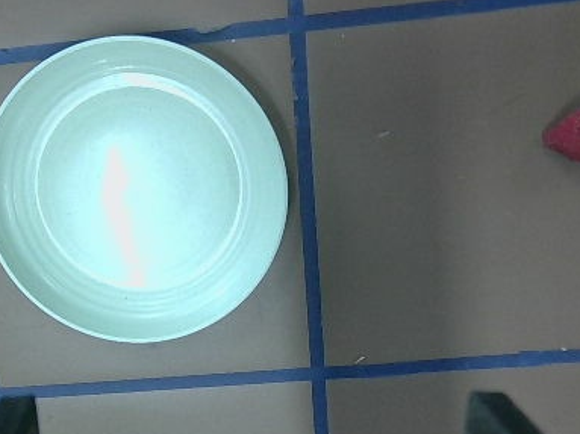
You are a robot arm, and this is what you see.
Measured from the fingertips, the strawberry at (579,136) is 14 in away.
